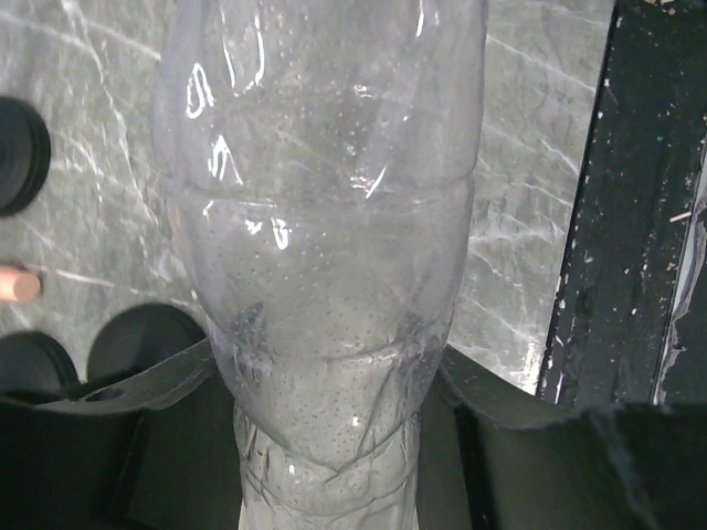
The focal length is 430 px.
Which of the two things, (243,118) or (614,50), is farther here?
(614,50)

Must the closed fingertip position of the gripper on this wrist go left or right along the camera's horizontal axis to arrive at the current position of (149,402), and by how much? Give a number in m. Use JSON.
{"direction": "left", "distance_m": 0.029}

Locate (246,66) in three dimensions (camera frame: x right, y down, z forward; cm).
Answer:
(-1.6, -3.1, 6.6)

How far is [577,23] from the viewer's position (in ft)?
0.90

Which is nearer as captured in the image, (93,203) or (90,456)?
(90,456)

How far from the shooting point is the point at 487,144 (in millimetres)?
287

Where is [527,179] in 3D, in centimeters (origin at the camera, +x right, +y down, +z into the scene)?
(11.4, -5.8, 28.0)

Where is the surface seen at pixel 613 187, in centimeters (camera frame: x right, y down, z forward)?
(16.3, -5.0, 26.7)

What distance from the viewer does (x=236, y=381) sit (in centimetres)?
8.8

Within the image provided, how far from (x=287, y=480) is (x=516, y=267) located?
0.745 ft

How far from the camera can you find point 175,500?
7.8 centimetres

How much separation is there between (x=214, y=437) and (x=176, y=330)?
0.25 metres

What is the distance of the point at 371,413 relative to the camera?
87 mm

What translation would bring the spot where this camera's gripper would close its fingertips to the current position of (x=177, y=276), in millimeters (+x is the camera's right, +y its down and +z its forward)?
(-132, -11, 192)

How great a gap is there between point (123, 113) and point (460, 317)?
317 mm

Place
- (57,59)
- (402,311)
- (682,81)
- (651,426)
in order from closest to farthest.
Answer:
(651,426), (402,311), (682,81), (57,59)

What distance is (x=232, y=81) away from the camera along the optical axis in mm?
67

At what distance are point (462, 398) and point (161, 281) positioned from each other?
1.044 ft

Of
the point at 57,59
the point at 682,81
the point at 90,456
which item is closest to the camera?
the point at 90,456

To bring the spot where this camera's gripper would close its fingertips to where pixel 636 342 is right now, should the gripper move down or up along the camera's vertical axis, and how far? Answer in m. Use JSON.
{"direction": "down", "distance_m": 0.028}

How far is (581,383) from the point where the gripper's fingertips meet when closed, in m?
0.20

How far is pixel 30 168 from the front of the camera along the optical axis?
1.195 ft

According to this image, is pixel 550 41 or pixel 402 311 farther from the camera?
pixel 550 41

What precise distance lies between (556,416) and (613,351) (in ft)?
0.78

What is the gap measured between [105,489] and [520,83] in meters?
0.31

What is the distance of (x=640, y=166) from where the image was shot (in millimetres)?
264

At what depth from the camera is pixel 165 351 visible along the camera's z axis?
323mm
